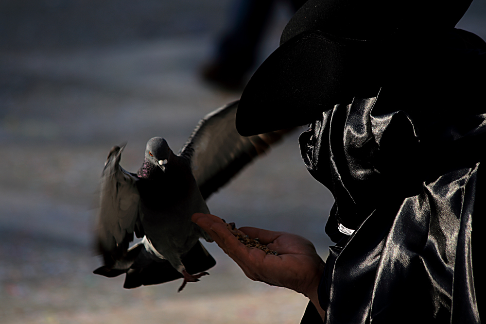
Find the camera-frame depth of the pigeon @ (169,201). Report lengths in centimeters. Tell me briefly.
The pigeon @ (169,201) sits 92.4 cm from the camera.

